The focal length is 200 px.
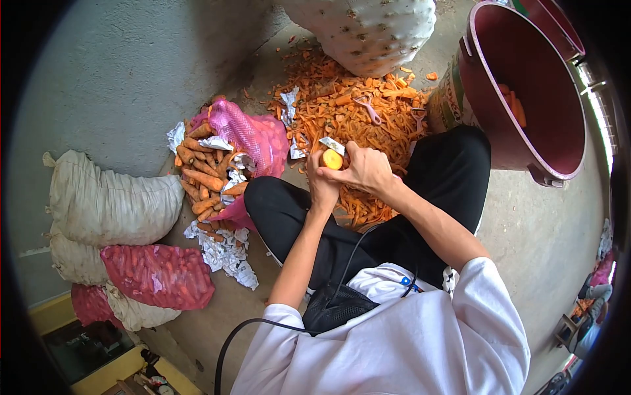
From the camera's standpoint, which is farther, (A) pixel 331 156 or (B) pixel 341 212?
(B) pixel 341 212

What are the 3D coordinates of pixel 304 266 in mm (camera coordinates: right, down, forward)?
(-25, 134, 382)

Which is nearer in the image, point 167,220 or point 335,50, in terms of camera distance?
point 335,50

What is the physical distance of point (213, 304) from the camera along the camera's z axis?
108.6 centimetres

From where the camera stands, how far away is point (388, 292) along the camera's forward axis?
34.0 centimetres

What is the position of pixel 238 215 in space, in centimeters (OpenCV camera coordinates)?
(-30.7, 6.8, 75.5)

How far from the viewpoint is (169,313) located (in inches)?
36.90

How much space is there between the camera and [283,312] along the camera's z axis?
1.057 ft

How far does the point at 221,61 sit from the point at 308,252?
974mm

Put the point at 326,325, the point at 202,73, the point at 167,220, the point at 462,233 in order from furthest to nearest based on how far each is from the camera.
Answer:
the point at 167,220 > the point at 202,73 > the point at 326,325 > the point at 462,233

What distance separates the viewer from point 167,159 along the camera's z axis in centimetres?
102.5

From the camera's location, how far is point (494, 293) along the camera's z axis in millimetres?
173

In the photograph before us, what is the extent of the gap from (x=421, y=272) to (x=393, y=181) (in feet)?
0.61

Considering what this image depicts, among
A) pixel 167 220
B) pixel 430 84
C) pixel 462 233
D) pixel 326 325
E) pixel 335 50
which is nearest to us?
pixel 462 233

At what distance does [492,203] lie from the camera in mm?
637

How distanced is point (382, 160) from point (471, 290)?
0.27 meters

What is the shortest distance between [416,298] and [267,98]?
930 millimetres

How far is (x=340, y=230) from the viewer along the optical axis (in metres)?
0.45

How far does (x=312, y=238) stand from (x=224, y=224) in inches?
26.94

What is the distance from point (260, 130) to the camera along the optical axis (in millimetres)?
624

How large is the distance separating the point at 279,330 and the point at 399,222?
0.30m

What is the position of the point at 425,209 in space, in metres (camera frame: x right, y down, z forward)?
(0.184, 0.019, 0.307)

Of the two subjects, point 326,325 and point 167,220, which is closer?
point 326,325
